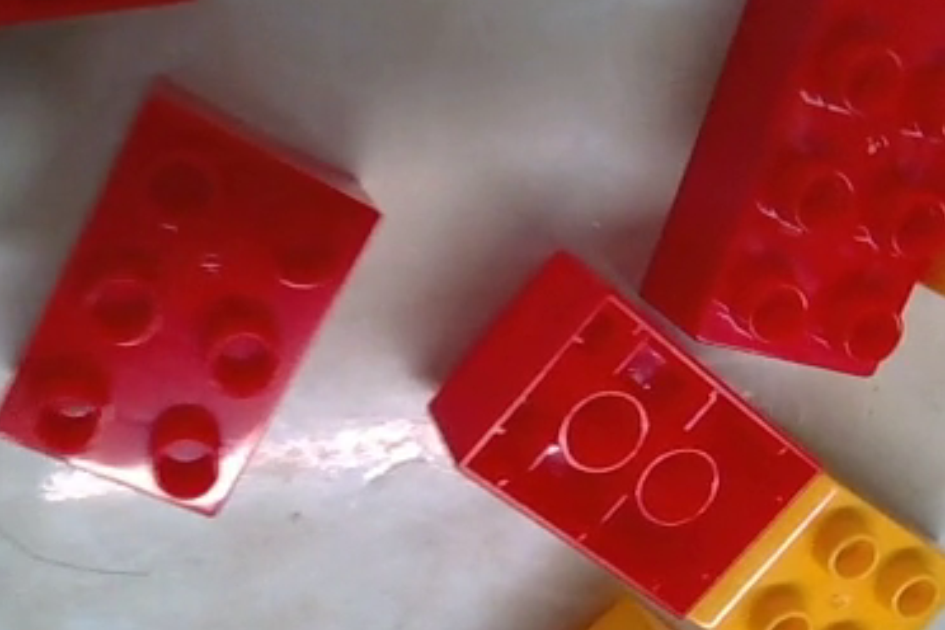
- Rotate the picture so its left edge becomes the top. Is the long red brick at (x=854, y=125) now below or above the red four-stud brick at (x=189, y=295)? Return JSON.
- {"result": "below"}
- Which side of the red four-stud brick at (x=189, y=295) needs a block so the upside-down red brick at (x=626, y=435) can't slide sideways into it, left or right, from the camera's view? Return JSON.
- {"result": "right"}
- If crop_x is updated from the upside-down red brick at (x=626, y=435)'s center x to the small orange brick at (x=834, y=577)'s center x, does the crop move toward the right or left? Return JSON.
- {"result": "right"}
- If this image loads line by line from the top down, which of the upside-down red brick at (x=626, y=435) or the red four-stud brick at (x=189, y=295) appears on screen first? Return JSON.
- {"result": "the red four-stud brick"}
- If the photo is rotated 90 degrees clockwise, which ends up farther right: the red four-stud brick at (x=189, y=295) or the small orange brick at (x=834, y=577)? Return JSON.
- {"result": "the red four-stud brick"}
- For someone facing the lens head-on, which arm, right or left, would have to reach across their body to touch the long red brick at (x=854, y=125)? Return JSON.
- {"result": "right"}
